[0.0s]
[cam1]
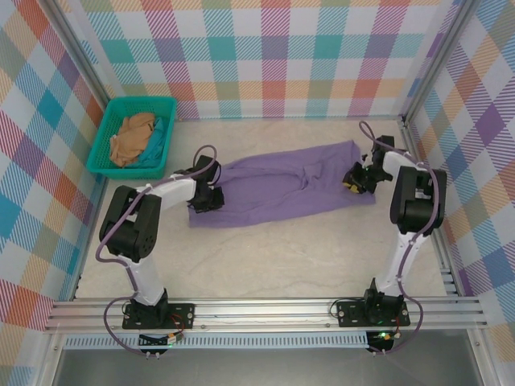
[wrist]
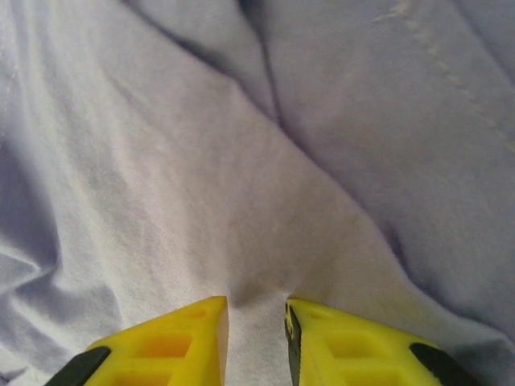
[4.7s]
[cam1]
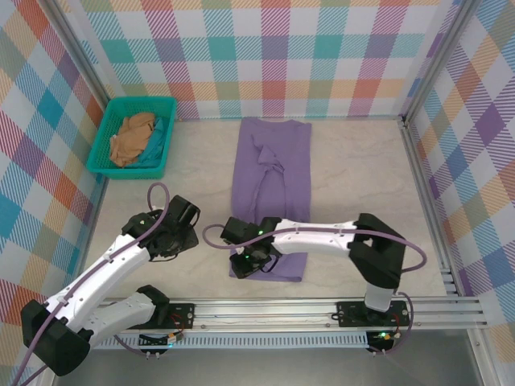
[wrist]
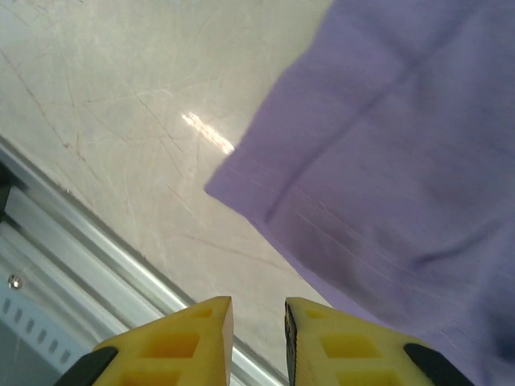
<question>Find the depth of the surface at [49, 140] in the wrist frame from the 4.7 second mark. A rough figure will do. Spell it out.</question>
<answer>sixteen centimetres</answer>
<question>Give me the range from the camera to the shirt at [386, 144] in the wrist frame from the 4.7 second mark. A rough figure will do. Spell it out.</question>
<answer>eleven centimetres</answer>
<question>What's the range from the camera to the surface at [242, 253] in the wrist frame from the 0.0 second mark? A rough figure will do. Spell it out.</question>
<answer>nine centimetres</answer>
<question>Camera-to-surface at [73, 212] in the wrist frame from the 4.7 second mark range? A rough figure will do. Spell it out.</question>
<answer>seventeen centimetres</answer>
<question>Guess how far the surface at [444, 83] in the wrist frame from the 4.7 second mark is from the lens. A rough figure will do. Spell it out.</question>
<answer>ten centimetres</answer>
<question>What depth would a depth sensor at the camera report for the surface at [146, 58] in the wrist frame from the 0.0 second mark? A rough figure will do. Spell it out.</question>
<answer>nine centimetres</answer>
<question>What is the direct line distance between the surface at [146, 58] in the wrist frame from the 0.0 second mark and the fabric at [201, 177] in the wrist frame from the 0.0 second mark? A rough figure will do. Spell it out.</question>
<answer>four centimetres</answer>
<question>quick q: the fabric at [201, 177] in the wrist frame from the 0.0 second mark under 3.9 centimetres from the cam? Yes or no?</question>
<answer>no</answer>
